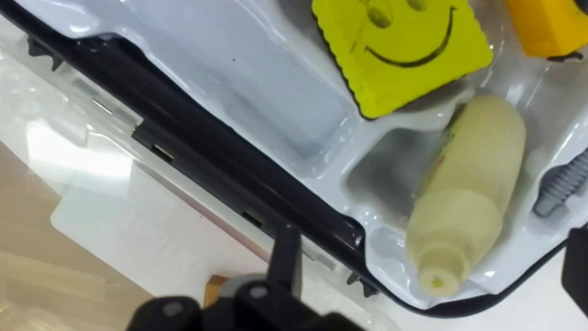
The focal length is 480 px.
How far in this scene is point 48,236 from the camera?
29.5 cm

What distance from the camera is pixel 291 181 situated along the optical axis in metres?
0.213

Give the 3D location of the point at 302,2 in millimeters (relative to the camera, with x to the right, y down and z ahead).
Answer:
(4, -62, 189)

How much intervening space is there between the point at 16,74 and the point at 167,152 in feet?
0.322

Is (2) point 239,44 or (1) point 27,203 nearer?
(2) point 239,44

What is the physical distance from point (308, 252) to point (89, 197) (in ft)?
0.429

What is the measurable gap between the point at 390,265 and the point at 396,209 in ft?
0.086

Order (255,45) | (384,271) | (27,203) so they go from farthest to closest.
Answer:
(27,203)
(384,271)
(255,45)

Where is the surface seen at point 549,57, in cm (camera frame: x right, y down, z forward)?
(10.4, -4.4, 19.0)

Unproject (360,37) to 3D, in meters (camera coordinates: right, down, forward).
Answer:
(0.023, -0.045, 0.170)

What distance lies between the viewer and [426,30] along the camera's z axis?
17.1 centimetres

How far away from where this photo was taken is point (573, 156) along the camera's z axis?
0.613ft

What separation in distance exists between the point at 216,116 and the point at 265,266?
4.26 inches

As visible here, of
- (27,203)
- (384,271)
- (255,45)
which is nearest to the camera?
(255,45)

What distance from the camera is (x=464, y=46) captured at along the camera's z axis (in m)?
0.172

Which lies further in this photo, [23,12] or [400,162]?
[400,162]

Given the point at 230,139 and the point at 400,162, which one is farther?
the point at 400,162

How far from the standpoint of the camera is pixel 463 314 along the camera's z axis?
227 mm

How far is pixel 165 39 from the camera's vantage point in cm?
19.7

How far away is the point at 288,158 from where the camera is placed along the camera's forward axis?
8.05 inches

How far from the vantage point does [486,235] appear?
0.158 m

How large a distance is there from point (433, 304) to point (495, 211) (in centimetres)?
8.3

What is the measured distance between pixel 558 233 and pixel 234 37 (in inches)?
6.19
